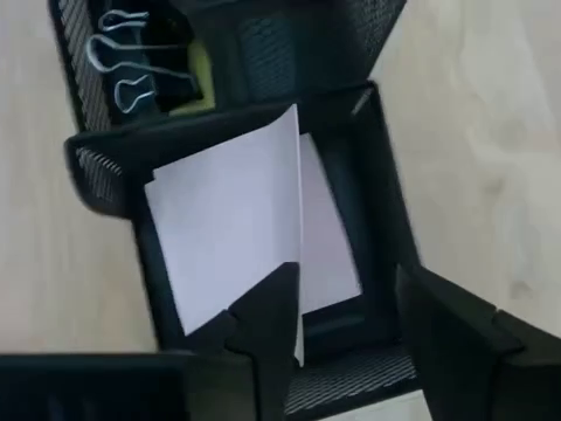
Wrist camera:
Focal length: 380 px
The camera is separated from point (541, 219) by 7 inches.
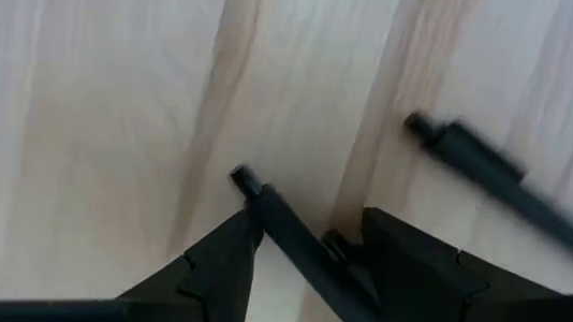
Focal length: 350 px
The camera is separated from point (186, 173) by 3 inches.
